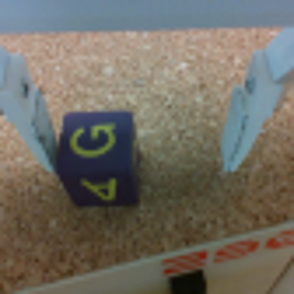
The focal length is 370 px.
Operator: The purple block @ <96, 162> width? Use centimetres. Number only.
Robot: 3.5
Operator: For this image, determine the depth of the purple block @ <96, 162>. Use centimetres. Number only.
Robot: 16.4
